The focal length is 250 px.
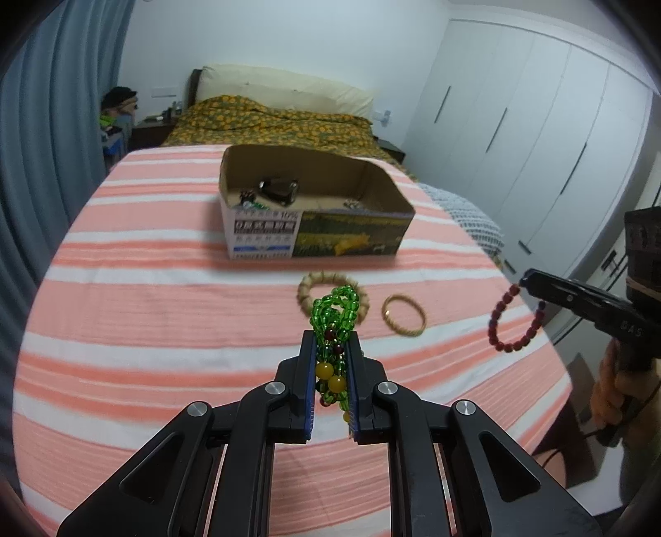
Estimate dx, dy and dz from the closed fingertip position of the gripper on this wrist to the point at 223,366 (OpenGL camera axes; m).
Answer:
(-0.100, -0.055, -0.087)

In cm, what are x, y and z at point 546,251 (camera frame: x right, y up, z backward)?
(159.8, 15.7, -135.3)

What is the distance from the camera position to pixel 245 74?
62.26 inches

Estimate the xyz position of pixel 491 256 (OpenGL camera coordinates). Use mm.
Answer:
(760, 76, -1008)

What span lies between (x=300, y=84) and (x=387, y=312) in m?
2.30

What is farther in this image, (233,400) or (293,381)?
(233,400)

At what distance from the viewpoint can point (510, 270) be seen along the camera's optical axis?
166.9 centimetres

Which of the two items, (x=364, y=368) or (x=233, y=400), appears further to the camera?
(x=233, y=400)

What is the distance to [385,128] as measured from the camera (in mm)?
2540

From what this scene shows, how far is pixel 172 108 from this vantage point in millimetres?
1647

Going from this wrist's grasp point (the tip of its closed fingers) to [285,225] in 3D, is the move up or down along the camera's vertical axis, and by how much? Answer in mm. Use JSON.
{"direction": "up", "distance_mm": 93}

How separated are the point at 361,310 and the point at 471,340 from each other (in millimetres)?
184

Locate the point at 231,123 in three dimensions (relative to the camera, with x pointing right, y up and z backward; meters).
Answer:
(-0.735, 1.131, -1.586)

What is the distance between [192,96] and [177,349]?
2.39 m

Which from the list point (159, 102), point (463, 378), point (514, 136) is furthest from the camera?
point (159, 102)

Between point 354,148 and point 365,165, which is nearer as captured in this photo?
point 365,165

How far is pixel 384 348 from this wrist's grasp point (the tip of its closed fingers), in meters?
0.18

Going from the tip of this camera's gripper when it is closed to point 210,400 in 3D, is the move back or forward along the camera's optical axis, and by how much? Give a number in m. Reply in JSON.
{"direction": "forward", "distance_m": 0.059}

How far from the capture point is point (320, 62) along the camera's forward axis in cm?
178.1

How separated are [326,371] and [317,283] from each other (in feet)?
0.76

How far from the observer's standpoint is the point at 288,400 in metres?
0.08

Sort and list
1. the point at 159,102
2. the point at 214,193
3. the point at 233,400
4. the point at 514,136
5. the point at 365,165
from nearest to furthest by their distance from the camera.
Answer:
the point at 233,400 < the point at 214,193 < the point at 365,165 < the point at 514,136 < the point at 159,102

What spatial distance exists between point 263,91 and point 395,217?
2.10m

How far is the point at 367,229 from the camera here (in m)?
0.36

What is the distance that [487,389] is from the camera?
27.1 centimetres

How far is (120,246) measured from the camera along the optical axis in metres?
0.27

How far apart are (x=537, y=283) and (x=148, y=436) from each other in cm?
33.4
